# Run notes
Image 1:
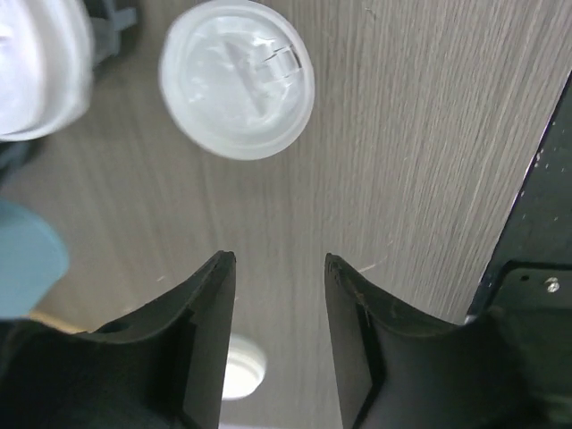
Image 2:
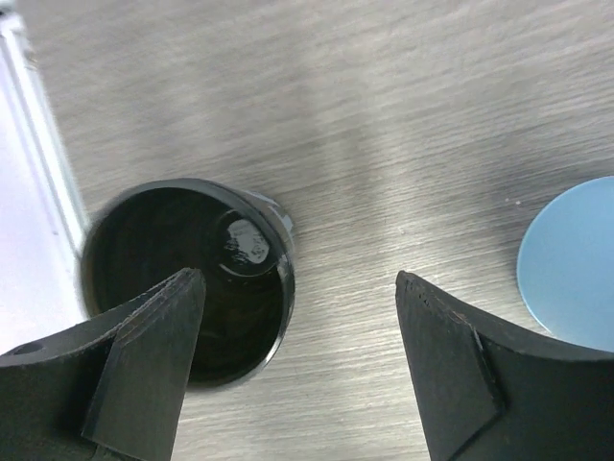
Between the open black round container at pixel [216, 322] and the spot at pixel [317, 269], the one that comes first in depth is the open black round container at pixel [216, 322].
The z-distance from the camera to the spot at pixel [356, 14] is 22 cm.
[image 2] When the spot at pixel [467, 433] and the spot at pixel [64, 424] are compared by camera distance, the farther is the spot at pixel [467, 433].
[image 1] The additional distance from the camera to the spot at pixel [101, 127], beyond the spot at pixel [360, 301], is 15 cm.
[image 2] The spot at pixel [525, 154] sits 22 cm from the camera.
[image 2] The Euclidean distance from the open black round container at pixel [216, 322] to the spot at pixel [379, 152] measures 14 cm.
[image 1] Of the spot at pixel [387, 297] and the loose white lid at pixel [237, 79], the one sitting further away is the loose white lid at pixel [237, 79].
